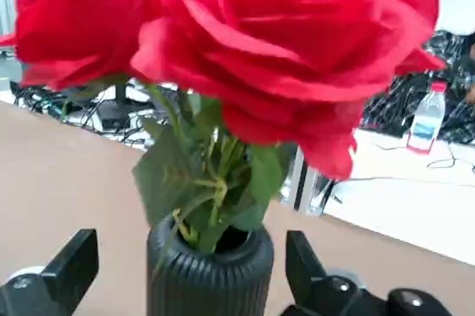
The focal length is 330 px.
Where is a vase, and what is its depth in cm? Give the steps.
Location: (197, 288)
Edge pixels: (147, 271), (271, 271)
Apparent span = 271 - 147 = 124 px
Actual span ≈ 7.6 cm
Distance from the camera = focal length · actual span / apparent span = 330 · 7.6 / 124 = 20.2 cm
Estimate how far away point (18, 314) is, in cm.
7.9
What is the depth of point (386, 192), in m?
0.732
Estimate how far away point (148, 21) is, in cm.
13.6
